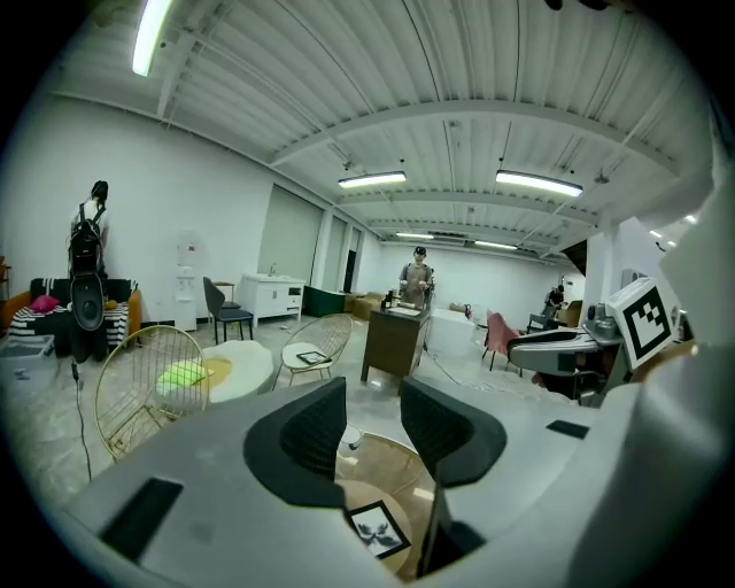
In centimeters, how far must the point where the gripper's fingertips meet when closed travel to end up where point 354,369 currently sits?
190.7

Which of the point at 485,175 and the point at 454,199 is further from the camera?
the point at 454,199

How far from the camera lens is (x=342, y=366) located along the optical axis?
183.6 cm

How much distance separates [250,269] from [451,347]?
3649 mm

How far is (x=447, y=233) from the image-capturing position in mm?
4543

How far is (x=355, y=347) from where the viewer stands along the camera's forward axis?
2454 millimetres

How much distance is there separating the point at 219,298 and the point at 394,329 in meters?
1.67

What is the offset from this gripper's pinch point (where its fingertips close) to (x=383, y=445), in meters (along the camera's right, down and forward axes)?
(0.039, 0.521, 0.422)

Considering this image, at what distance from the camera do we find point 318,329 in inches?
114.88

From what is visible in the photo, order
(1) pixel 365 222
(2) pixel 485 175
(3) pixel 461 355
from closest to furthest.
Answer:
(2) pixel 485 175
(3) pixel 461 355
(1) pixel 365 222

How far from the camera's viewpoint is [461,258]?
185.63 inches

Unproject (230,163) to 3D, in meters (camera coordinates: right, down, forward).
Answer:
(-2.112, -1.960, 1.817)

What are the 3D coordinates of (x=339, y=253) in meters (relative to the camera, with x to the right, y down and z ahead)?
(-0.885, -1.146, 4.829)

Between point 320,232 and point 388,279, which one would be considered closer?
point 320,232

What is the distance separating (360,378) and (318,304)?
2.17 m

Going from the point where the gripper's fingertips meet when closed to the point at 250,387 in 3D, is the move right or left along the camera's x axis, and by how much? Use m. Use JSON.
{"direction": "left", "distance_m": 0.696}

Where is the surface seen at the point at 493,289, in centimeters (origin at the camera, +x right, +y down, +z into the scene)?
(354.3, -9.7, 440.7)

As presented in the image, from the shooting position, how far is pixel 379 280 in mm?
5014

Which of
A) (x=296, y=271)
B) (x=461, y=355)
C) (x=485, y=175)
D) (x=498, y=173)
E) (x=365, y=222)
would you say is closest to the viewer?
(x=498, y=173)

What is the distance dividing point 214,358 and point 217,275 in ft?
5.48

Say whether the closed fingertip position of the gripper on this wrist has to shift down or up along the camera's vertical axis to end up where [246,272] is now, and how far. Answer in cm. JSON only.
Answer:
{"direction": "up", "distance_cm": 39.9}

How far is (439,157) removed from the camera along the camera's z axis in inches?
76.72

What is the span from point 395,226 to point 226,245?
4.01 m

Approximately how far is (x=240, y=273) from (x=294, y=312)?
46.19 inches

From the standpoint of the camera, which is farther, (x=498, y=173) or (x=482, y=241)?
(x=482, y=241)

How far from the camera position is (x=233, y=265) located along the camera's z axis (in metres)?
2.32

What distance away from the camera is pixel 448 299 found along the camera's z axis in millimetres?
4947
